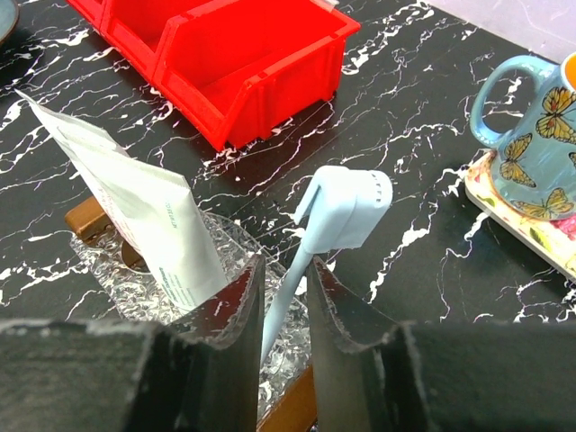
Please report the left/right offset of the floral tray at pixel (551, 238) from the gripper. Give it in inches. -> It comes to 9.1 in right.
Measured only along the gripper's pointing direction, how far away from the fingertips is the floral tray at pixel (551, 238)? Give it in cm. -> Approximately 10.2 cm.
